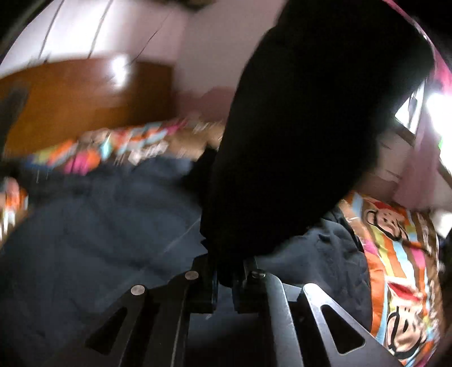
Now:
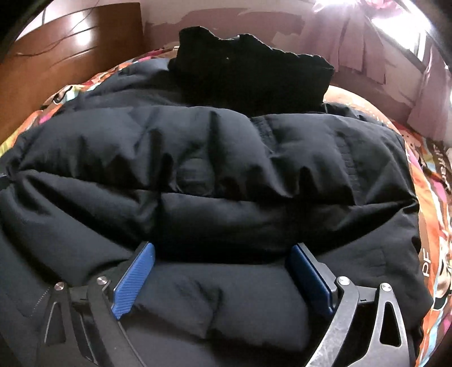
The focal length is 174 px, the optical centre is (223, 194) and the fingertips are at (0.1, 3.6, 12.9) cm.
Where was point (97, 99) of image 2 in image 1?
[140, 182]
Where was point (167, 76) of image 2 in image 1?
[188, 180]
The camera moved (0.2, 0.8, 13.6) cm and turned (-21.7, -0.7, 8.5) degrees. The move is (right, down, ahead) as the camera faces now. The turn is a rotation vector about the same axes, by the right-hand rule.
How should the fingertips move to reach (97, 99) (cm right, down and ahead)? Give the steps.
Same point in image 1: (140, 182)
Lens distortion: too large to triangulate
Depth by eye ≈ 16.4 cm
Right of the camera ≈ -17.3 cm
Down from the camera ≈ -13.2 cm
Offset = (right, down, depth) - fingertips = (-17.3, -13.2, 16.4) - (0.1, 3.6, 12.9) = (-17.4, -16.8, 3.5) cm
If I closed now, would that point be between the fingertips? no
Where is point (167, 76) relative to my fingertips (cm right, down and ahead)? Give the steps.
Same point in image 1: (188, 180)
Lens distortion: too large to triangulate
Depth by eye ≈ 19.5 cm
Right of the camera ≈ -8.0 cm
Down from the camera ≈ -16.8 cm
Offset = (right, down, depth) - fingertips = (-8.0, -16.8, 19.5) - (0.1, 3.6, 12.9) = (-8.1, -20.4, 6.6) cm
If I closed now, would that point be between the fingertips? no
